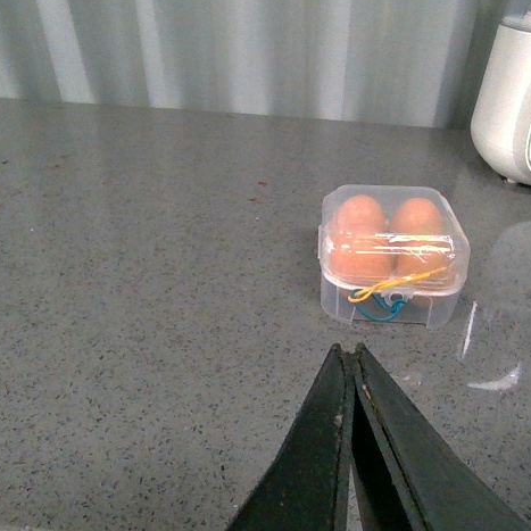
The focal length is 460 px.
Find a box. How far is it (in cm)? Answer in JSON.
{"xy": [393, 243], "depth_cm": 30.1}
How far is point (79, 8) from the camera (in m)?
0.699
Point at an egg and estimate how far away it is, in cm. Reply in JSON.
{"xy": [416, 217], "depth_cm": 33.5}
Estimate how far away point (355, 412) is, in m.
0.079
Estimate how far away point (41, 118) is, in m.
0.694
